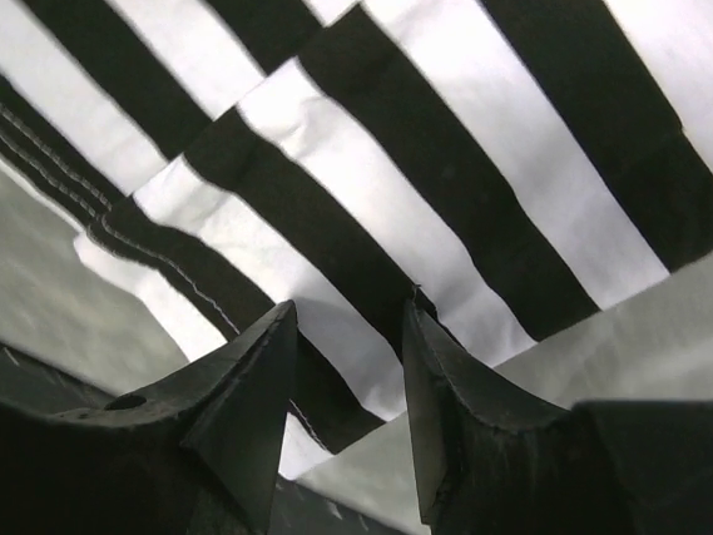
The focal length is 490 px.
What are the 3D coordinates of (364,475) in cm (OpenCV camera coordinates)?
(0.3, 8.0, 19.1)

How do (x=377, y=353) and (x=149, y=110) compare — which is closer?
(x=149, y=110)

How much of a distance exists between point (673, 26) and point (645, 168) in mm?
32

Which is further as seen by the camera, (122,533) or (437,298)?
(437,298)

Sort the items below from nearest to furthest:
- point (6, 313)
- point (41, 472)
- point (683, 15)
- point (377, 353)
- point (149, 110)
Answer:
1. point (41, 472)
2. point (683, 15)
3. point (149, 110)
4. point (377, 353)
5. point (6, 313)

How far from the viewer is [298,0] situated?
11.6cm

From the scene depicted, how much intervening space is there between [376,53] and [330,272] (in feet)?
0.203

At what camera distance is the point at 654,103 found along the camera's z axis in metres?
0.112

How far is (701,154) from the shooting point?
11.5 cm

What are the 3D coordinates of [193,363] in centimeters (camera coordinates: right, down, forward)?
(-3.2, 1.9, 9.7)

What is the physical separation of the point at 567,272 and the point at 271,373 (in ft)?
0.278

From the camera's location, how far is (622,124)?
0.116 meters

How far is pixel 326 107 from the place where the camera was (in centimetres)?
12.6

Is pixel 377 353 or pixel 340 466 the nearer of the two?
pixel 377 353

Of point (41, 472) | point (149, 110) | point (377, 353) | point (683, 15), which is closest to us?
point (41, 472)

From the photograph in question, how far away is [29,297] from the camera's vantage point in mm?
176

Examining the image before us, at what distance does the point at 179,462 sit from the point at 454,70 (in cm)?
10.1

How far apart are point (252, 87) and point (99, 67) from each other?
0.043 metres

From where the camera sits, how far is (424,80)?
119 mm

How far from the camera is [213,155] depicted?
0.137 meters

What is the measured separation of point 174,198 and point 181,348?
0.058 m

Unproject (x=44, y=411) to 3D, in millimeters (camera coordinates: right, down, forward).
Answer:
(-127, 59, 202)

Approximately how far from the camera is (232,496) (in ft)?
0.275
